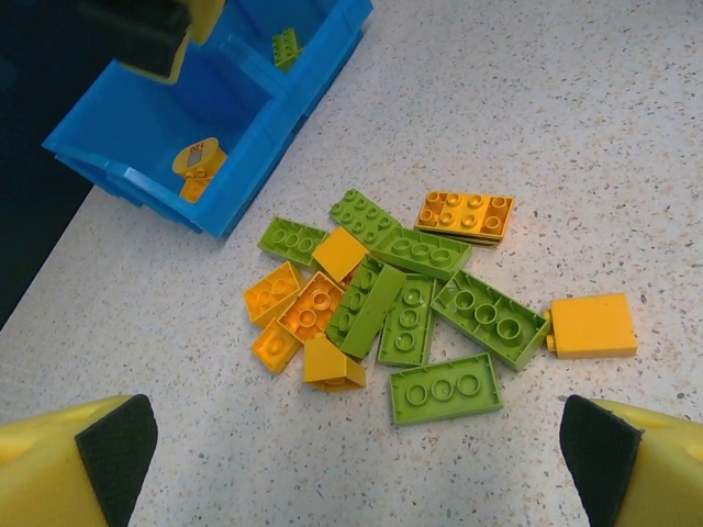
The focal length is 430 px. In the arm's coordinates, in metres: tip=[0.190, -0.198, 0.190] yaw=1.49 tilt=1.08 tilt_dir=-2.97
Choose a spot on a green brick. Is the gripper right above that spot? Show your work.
Green brick: pixel (453, 389)
Going straight down, the gripper lands at: (497, 485)
Gap right in the image ≈ -0.015 m
Gap up in the image ≈ 0.051 m
Image right, in the arm's axes = (cos(yaw), sin(yaw)) = (cos(1.49), sin(1.49)) = (0.081, 0.997)
Image up, in the arm's axes = (-sin(yaw), cos(yaw)) = (-0.997, 0.081)
Move = gap right · image right + gap up · image up = -0.015 · (0.081, 0.997) + 0.051 · (-0.997, 0.081) = (-0.052, -0.011) m
Goal = tip + move = (0.190, -0.198) + (-0.052, -0.011) = (0.138, -0.209) m
Distance to move = √((-0.052)² + (-0.011)²) = 0.053 m
Lined up (within 0.02 m)? 0.053 ≥ 0.02, so no
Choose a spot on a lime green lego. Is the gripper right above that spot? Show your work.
Lime green lego: pixel (355, 324)
Going straight down, the gripper lands at: (497, 485)
Gap right in the image ≈ -0.069 m
Gap up in the image ≈ 0.093 m
Image right, in the arm's axes = (cos(yaw), sin(yaw)) = (cos(1.49), sin(1.49)) = (0.081, 0.997)
Image up, in the arm's axes = (-sin(yaw), cos(yaw)) = (-0.997, 0.081)
Move = gap right · image right + gap up · image up = -0.069 · (0.081, 0.997) + 0.093 · (-0.997, 0.081) = (-0.098, -0.061) m
Goal = tip + move = (0.190, -0.198) + (-0.098, -0.061) = (0.092, -0.259) m
Distance to move = √((-0.098)² + (-0.061)²) = 0.115 m
Lined up (within 0.02 m)? 0.115 ≥ 0.02, so no
